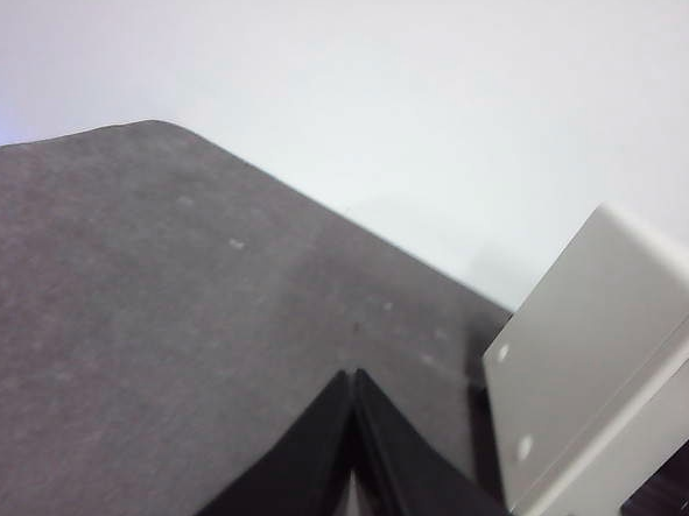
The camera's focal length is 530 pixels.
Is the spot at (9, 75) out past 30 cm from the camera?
Yes.
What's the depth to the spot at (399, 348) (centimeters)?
50.4 cm.
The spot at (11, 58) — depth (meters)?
0.743 m.
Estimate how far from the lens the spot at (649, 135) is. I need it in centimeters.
66.3 cm.
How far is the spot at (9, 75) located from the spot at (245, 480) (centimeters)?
86.2 cm.
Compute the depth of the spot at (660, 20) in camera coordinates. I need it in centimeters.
61.9 cm.
